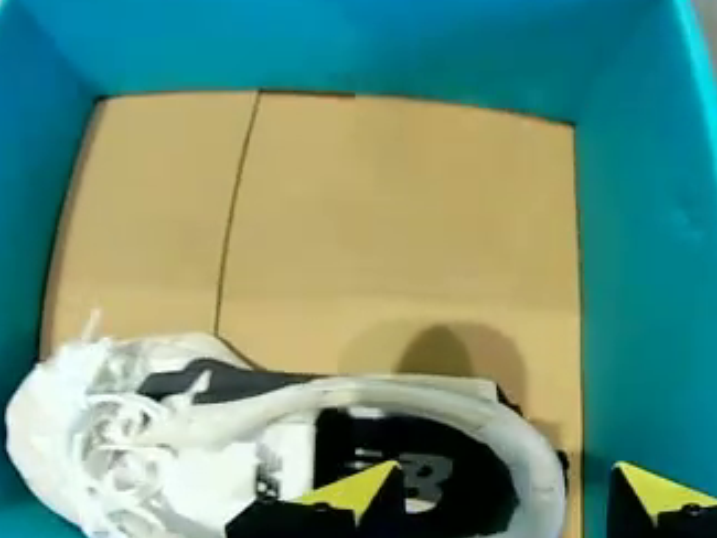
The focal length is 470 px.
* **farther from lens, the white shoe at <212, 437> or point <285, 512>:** white shoe at <212, 437>
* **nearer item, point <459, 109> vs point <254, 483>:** point <254, 483>
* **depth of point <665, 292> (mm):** 156
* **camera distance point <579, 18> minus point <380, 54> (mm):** -59
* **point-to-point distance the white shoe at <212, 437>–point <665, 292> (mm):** 182
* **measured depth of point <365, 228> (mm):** 263
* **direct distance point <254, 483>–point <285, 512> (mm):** 74
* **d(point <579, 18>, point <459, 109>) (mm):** 102
